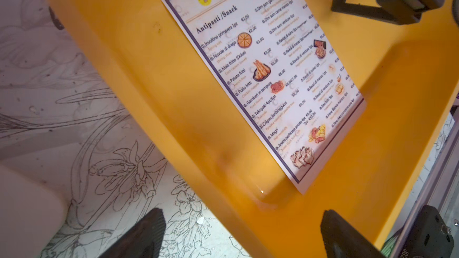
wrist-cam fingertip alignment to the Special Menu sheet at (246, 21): right: 0 centimetres and up: 9 centimetres
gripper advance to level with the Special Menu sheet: 14 centimetres
